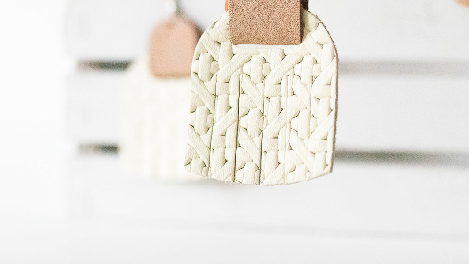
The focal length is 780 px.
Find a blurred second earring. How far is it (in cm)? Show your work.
Pixel: (159, 103)
Edges: (148, 175), (174, 13)
Span in pixels = √((174 - 148)² + (175 - 13)²) = 164 px
Real span ≈ 5.0 cm
Depth = focal length · real span / span in pixels = 780 · 5.0 / 164 = 23.8 cm
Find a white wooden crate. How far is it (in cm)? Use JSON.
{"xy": [342, 200], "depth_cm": 23.7}
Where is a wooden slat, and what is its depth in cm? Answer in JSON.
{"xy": [346, 23], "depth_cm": 23.2}
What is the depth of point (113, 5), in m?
0.244
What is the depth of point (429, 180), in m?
0.232
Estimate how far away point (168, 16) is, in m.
0.241
